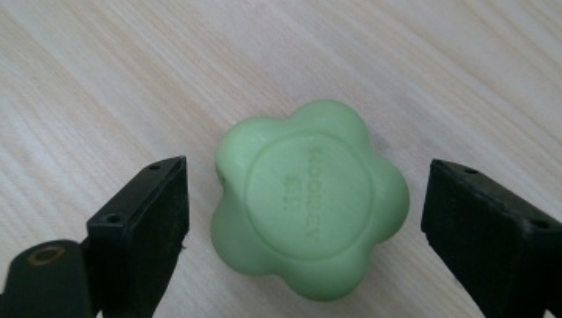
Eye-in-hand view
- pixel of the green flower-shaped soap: (x=309, y=207)
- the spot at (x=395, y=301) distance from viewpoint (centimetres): 13.8
